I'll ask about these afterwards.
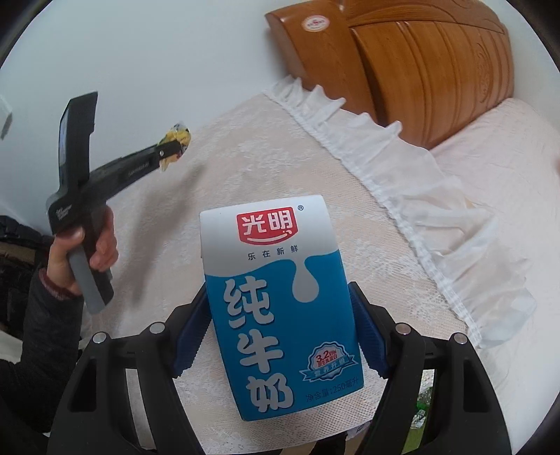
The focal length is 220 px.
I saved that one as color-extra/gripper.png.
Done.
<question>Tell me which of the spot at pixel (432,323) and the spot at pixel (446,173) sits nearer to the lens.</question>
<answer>the spot at pixel (432,323)</answer>
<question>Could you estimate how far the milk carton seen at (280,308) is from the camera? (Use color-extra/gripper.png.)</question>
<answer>90mm</answer>
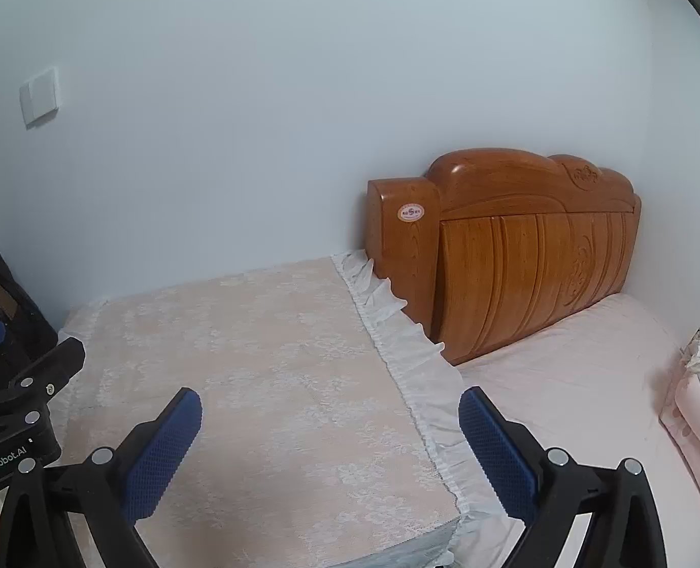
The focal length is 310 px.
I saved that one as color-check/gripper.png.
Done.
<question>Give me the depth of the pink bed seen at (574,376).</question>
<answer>802mm</answer>
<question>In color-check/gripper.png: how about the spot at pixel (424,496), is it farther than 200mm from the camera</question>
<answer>yes</answer>
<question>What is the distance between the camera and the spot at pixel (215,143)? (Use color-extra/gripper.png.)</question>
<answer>393mm</answer>
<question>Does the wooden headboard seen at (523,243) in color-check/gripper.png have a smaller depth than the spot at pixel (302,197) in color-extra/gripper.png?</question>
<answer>no</answer>
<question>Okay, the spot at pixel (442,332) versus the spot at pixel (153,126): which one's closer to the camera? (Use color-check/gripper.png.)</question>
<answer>the spot at pixel (153,126)</answer>
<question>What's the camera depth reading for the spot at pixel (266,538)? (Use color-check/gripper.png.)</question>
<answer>254mm</answer>
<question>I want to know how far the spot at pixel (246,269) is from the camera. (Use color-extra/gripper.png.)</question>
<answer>95mm</answer>
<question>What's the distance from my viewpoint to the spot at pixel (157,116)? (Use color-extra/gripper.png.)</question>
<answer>383mm</answer>
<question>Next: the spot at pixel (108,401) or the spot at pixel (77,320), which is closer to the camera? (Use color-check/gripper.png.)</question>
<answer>the spot at pixel (108,401)</answer>
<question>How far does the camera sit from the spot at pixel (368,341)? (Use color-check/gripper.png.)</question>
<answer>514mm</answer>
